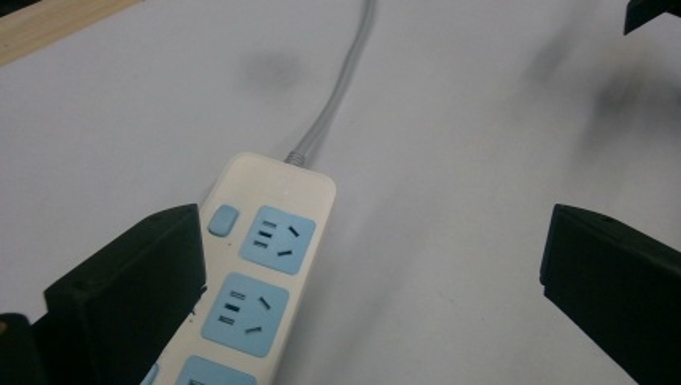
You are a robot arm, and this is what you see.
nearest pick (the spot at pixel 554,233, the spot at pixel 358,177) - The spot at pixel 554,233.
the spot at pixel 163,190 z-depth - 23.7 centimetres.
the spot at pixel 362,87 distance from lens - 30.5 centimetres.
the spot at pixel 183,202 depth - 23.6 centimetres.
distance between the spot at pixel 183,202 and the spot at pixel 163,190 - 1.7 centimetres.
distance camera to the spot at pixel 591,366 - 20.6 centimetres.
depth of the spot at pixel 620,215 - 26.4 centimetres.
